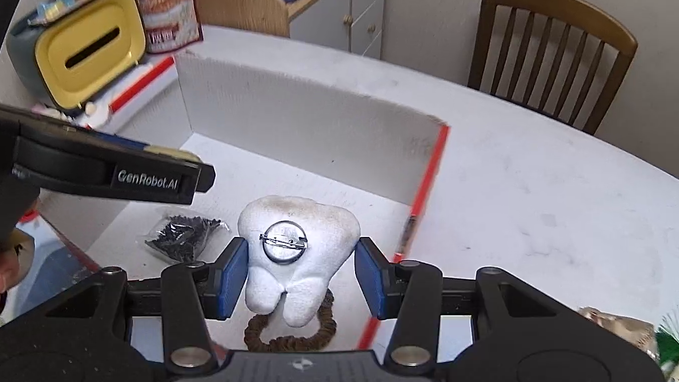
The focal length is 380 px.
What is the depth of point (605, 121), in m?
0.912
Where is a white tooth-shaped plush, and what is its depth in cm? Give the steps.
Location: (331, 228)
Edges: (266, 314), (309, 199)
Size in pixels = √((309 − 266)² + (314 − 199)²) = 123 px
True size ≈ 4.7 cm
Depth = focal length × true size / size in pixels = 380 × 4.7 / 123 = 14.5 cm
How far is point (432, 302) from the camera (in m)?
0.074
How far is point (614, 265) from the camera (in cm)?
27.4
